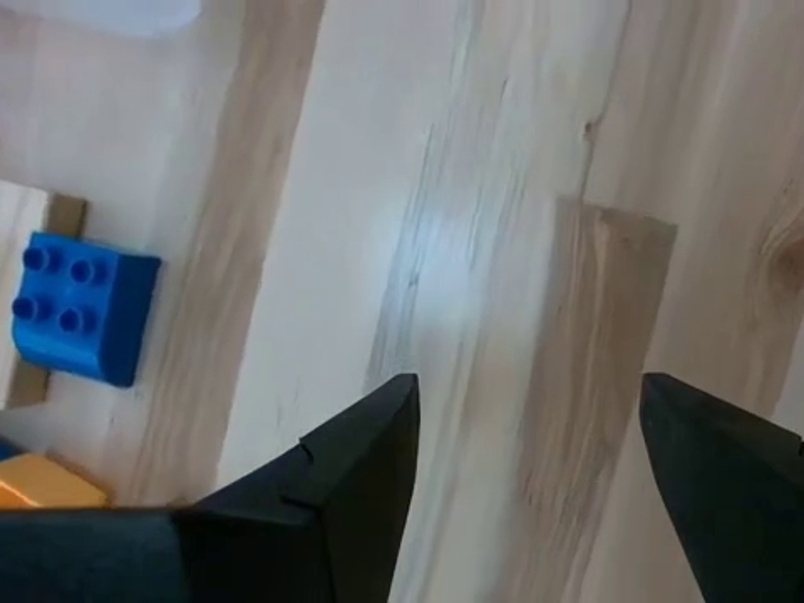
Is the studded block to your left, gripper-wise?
Yes
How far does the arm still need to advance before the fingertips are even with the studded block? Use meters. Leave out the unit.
0.063
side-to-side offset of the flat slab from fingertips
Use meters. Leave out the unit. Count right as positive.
-0.169
